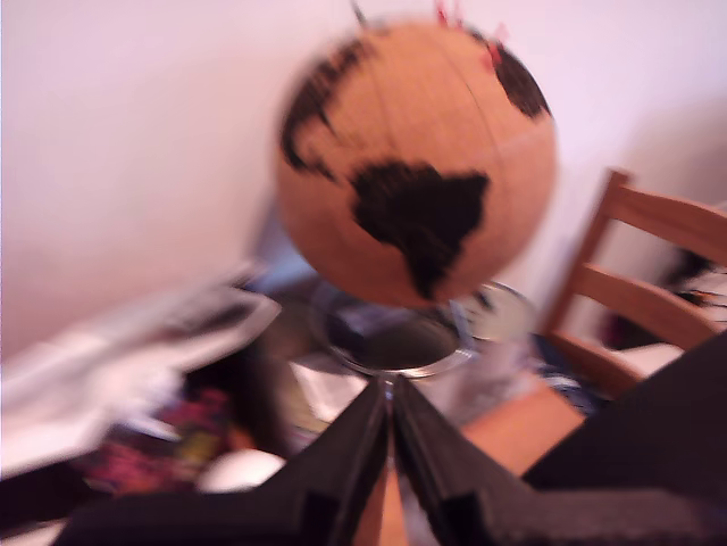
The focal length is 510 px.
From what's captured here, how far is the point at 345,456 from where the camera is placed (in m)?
0.090

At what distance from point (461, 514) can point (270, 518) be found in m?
0.023

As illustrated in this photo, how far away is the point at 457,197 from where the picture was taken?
0.400 meters

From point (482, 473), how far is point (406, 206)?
331 millimetres

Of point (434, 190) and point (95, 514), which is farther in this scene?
point (434, 190)

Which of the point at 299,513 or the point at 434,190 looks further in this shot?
the point at 434,190

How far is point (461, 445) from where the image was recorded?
3.65 inches

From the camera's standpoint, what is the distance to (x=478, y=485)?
0.079m

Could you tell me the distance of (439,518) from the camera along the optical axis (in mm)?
75

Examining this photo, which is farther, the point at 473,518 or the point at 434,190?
the point at 434,190

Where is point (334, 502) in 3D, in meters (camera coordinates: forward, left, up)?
(0.071, 0.005, -0.032)

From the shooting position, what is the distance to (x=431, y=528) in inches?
3.23

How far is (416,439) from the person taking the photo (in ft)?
0.315

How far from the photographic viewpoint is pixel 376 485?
105 millimetres

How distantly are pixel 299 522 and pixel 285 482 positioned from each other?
0.029 metres

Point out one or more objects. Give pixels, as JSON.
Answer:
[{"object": "shiny metal stand", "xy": [397, 340]}, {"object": "cork-coloured globe", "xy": [415, 165]}, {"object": "wooden chair", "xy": [651, 290]}]

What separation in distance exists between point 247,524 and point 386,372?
48.0 centimetres

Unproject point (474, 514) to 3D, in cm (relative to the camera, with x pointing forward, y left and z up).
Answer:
(5.6, -1.2, -2.6)
